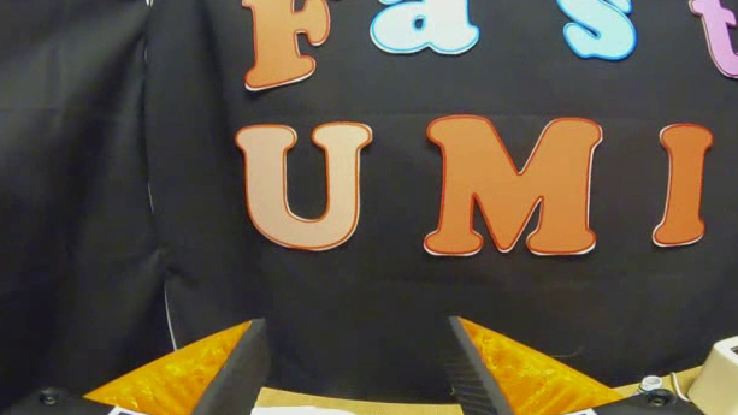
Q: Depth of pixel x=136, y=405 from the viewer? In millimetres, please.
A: Roughly 77 millimetres.
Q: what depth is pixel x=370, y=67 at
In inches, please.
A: Roughly 29.4 inches.
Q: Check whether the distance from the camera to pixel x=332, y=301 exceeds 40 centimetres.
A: Yep.
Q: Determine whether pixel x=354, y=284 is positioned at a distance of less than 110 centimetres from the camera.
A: Yep.
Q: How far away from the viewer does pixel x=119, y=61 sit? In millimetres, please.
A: Roughly 757 millimetres.
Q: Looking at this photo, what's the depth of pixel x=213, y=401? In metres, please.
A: Roughly 0.089 metres.
